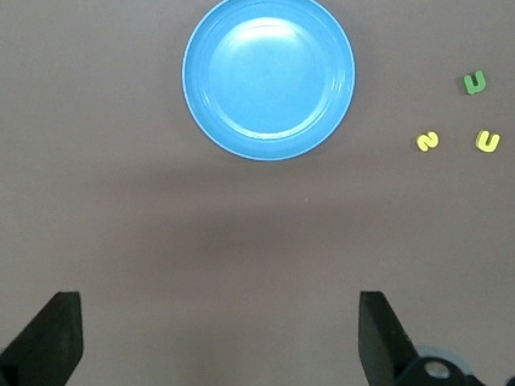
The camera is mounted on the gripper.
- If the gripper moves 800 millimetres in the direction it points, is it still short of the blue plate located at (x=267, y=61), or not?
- Nope.
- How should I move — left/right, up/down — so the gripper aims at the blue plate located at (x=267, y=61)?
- Right by 29 millimetres / up by 102 millimetres.
